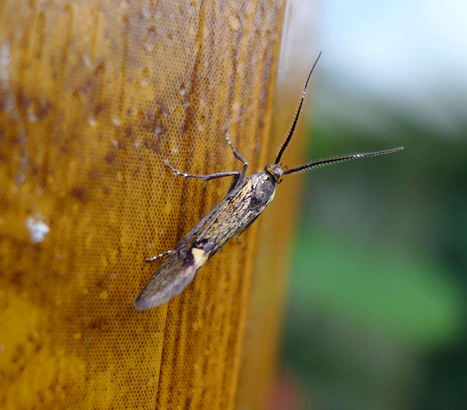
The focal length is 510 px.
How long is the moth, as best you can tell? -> 0.012 metres
